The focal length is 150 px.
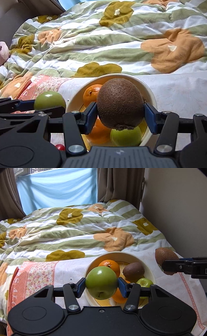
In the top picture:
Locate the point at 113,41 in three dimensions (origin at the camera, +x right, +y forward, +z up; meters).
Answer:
(0.049, 0.765, 0.221)

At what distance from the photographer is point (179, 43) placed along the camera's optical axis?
0.557 metres

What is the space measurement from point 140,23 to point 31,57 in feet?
2.753

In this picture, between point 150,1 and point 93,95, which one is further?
point 150,1

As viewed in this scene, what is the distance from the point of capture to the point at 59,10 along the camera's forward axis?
4.790ft

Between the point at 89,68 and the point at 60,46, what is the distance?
13.09 inches

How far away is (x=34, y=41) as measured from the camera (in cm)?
110.0

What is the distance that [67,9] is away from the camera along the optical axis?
1.562 m

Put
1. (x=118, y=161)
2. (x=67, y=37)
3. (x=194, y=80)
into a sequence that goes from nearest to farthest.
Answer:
1. (x=118, y=161)
2. (x=194, y=80)
3. (x=67, y=37)

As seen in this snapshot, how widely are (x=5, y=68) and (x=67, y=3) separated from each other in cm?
100.6

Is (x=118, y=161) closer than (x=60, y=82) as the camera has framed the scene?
Yes

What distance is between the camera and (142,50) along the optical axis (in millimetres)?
620

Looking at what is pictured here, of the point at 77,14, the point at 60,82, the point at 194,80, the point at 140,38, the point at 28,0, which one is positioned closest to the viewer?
the point at 194,80

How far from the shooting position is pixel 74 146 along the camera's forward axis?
0.212 feet

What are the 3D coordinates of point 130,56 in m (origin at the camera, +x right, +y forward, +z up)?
(0.117, 0.635, 0.120)

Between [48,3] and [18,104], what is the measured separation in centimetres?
151.6

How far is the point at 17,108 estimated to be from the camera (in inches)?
9.07

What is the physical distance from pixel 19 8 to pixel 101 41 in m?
1.257

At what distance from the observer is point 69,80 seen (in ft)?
1.540

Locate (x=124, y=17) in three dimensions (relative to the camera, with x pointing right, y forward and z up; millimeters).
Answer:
(115, 807, 385)

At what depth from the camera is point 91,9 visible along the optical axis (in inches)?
41.87

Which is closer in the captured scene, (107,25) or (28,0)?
(107,25)

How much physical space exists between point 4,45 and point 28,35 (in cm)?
27.5
